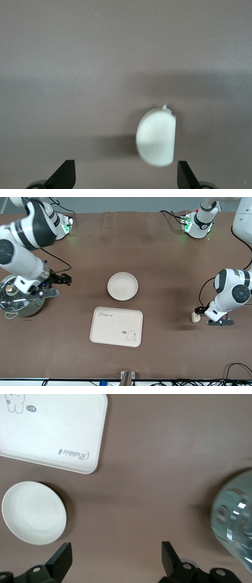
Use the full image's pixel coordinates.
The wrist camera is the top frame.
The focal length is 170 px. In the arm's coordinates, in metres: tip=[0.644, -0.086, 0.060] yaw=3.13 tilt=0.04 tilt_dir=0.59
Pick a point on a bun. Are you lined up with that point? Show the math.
Bun: pixel (157, 137)
Going straight down, the gripper lands at: (130, 147)
Offset right in the picture ≈ 0.032 m
Offset up in the picture ≈ 0.021 m
Picture right, in the arm's axes = (cos(yaw), sin(yaw)) = (cos(3.13), sin(3.13)) = (-1.000, 0.012)
Picture up, in the arm's axes = (-sin(yaw), cos(yaw)) = (-0.012, -1.000)
Move = offset right × picture right + offset up × picture up = 0.032 × (-1.000, 0.012) + 0.021 × (-0.012, -1.000) = (-0.032, -0.021) m
Target = tip + move = (0.644, -0.086) + (-0.032, -0.021) = (0.612, -0.107) m
Length of the move = √((-0.032)² + (-0.021)²) = 0.038 m
Lined up (within 0.02 m)? 0.038 ≥ 0.02, so no
